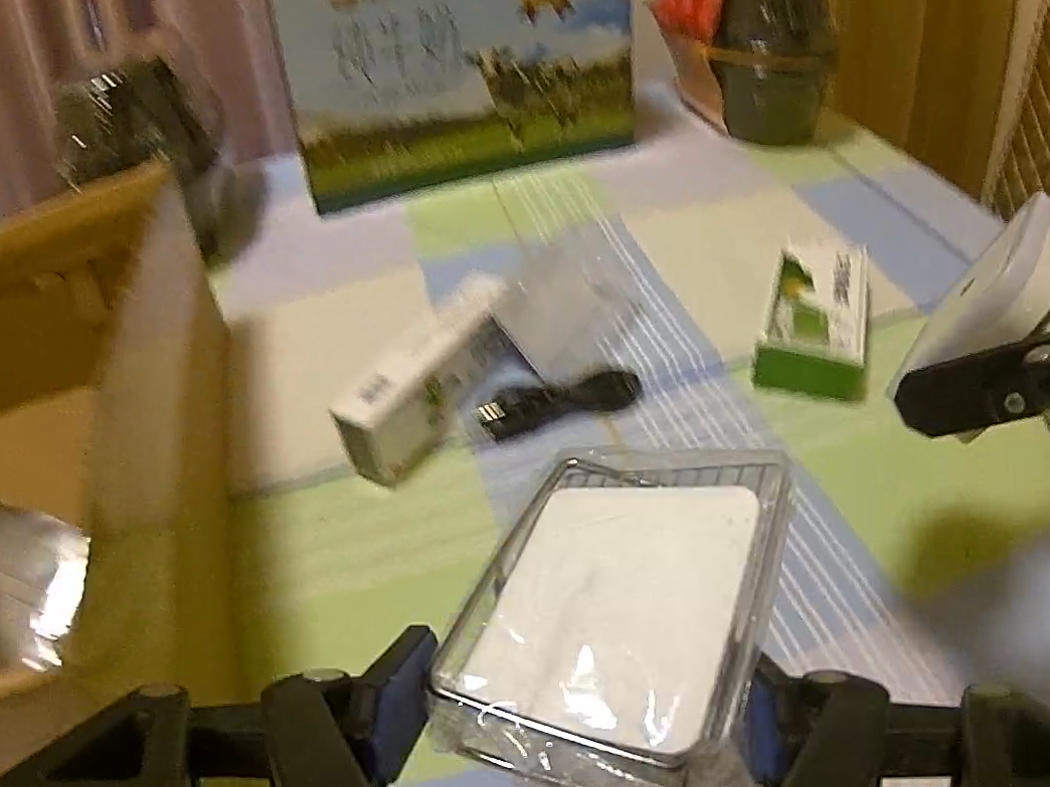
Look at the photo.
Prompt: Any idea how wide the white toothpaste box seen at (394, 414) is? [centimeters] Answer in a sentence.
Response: The white toothpaste box seen at (394, 414) has a width of 4.5 centimeters.

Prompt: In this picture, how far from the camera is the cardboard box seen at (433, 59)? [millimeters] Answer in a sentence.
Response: The cardboard box seen at (433, 59) is at a depth of 494 millimeters.

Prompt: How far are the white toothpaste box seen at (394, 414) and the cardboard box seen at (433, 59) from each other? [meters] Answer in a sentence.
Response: Taking depth into account, the white toothpaste box seen at (394, 414) and the cardboard box seen at (433, 59) are 0.317 meters apart.

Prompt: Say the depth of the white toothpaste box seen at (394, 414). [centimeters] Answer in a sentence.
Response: The white toothpaste box seen at (394, 414) appears at a camera distance of 34.2 centimeters.

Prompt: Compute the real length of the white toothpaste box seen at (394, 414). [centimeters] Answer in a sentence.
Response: In the real world, the longest dimension of the white toothpaste box seen at (394, 414) is about 11.3 centimeters.

